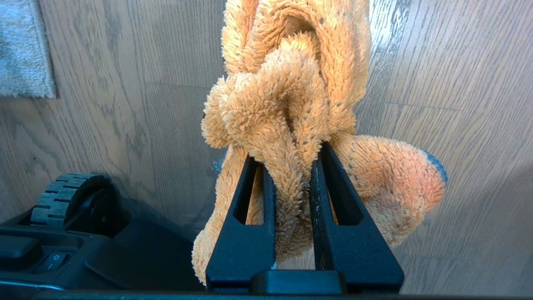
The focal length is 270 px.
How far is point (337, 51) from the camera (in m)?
0.10
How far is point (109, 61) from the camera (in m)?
0.41
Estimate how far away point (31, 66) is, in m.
0.42
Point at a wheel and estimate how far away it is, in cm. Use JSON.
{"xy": [63, 196], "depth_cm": 40.5}
